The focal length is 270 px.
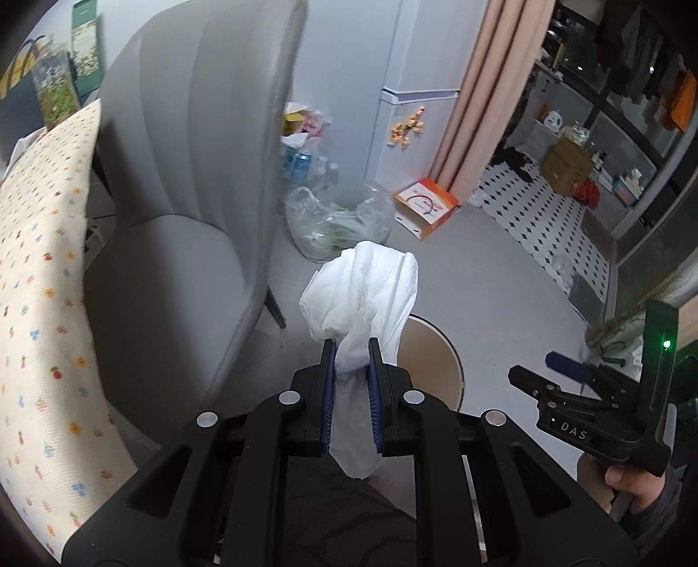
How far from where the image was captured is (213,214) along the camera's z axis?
0.462m

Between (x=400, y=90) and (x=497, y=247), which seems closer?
(x=400, y=90)

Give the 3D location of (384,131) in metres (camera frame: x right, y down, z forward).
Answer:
(0.114, -0.470, 0.756)

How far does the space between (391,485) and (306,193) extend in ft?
3.086

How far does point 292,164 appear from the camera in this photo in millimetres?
846

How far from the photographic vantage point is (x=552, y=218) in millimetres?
1448

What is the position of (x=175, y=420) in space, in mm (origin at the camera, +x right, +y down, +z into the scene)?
(-259, 212, 299)

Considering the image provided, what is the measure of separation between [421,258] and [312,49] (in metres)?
0.938

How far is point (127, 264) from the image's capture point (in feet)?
1.326

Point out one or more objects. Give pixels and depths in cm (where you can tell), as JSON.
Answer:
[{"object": "crumpled white tissue", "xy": [367, 284], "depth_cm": 13.4}, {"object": "round beige trash bin", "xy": [436, 353], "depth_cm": 47.0}, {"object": "patterned cloth", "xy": [39, 262]}]

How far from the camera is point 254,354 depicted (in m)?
0.784

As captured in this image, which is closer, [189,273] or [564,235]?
[189,273]

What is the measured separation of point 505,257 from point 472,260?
0.224 meters

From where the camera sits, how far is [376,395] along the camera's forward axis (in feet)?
0.272

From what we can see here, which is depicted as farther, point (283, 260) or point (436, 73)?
point (283, 260)

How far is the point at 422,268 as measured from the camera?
1042 mm

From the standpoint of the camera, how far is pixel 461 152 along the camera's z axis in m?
1.014

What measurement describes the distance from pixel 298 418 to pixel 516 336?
1131 mm
